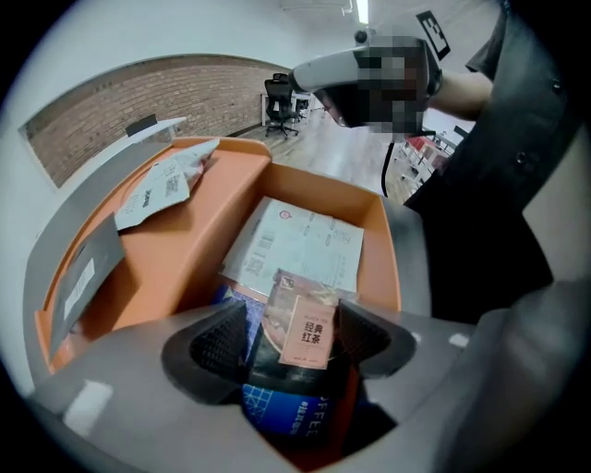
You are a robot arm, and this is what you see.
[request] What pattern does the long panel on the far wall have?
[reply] A brick pattern
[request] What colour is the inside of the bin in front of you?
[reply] Orange
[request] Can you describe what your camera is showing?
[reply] Your gripper's dark jaws are around a packet with a pink label over an orange bin holding other packets, while a person in dark clothing holds a device nearby in a room with an office chair.
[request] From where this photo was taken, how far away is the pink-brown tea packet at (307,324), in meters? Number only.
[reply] 0.089
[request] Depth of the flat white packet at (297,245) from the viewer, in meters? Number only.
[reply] 0.134
